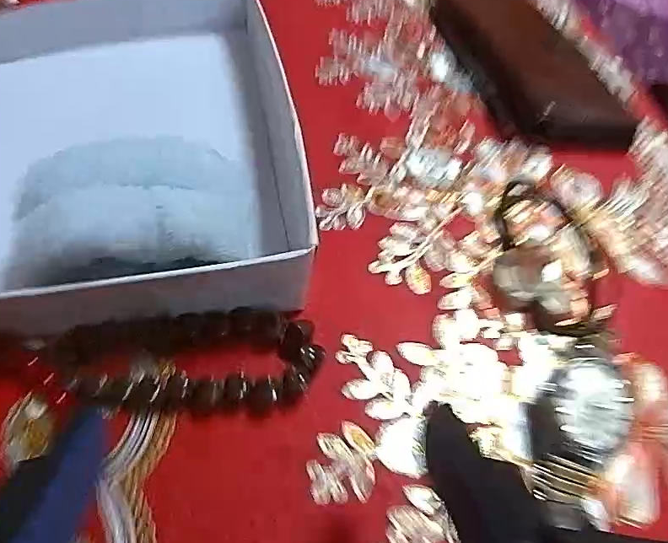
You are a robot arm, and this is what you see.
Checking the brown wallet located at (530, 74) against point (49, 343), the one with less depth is point (49, 343).
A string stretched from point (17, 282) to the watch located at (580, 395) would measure 188mm.
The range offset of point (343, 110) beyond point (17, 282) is 114mm.
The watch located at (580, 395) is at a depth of 161mm.
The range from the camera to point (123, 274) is 149mm.
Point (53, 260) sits 136mm from the camera.
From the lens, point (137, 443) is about 149mm away.
